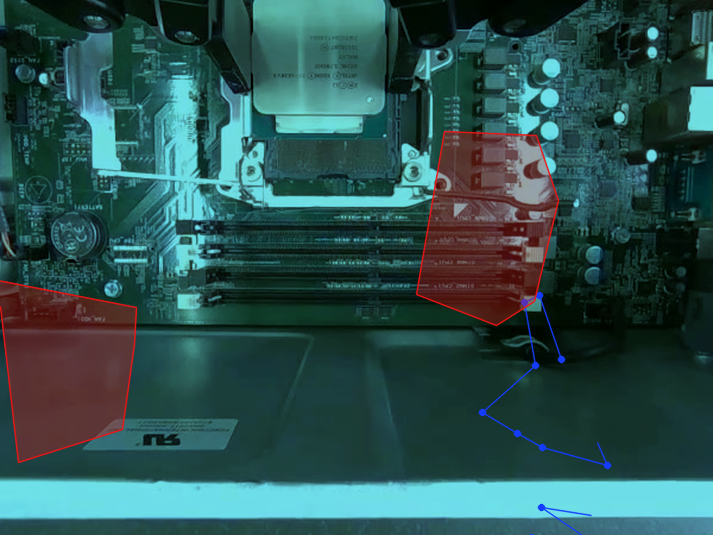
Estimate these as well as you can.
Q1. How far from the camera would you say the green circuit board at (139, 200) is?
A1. 20.7 cm

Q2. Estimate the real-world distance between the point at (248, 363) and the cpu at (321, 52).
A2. 10.6 cm

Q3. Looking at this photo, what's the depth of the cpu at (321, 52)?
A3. 14.8 cm

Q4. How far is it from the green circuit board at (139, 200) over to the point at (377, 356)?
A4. 12.6 cm

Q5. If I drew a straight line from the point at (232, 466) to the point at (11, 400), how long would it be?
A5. 7.7 cm

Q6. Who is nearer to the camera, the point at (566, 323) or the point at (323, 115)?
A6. the point at (323, 115)

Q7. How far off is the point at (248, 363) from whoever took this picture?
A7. 16.4 cm

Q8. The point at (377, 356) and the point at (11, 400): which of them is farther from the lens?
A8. the point at (377, 356)

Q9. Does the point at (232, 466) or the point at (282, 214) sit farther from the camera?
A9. the point at (282, 214)

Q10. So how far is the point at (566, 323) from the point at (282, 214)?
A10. 13.7 cm

